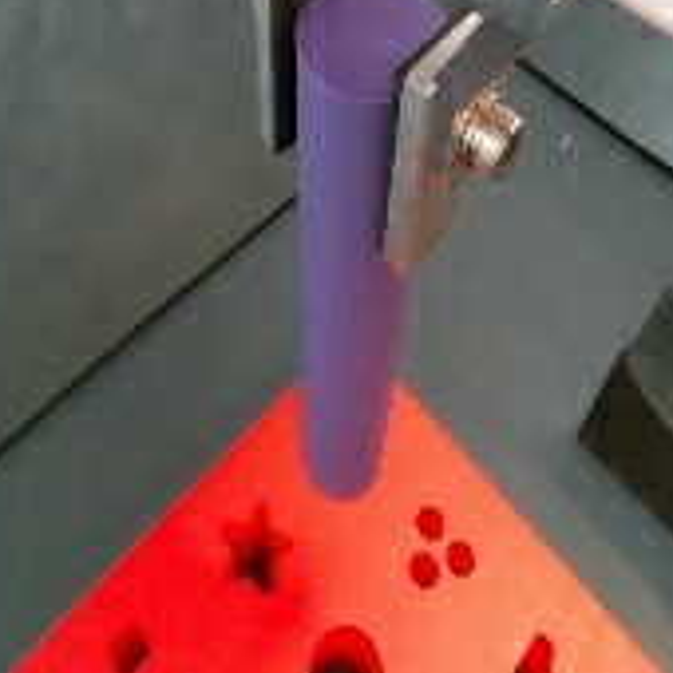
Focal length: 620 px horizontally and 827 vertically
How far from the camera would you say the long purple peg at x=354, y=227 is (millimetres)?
Approximately 150 mm.
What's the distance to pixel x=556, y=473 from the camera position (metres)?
Approximately 0.405 m.
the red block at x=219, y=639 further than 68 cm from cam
No.
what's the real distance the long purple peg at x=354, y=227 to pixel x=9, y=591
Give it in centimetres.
Approximately 30.3 cm.
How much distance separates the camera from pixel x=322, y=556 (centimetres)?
Approximately 31.8 cm.
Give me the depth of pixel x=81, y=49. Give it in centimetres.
Approximately 39.1 cm.
